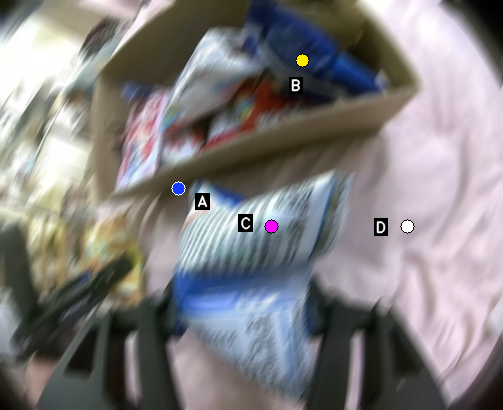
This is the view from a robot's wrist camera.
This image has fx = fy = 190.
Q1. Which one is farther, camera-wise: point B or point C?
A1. point B

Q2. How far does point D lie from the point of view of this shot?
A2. approximately 10.7 cm

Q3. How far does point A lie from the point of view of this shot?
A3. approximately 21.9 cm

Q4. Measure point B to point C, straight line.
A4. approximately 11.3 cm

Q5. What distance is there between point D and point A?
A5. approximately 23.3 cm

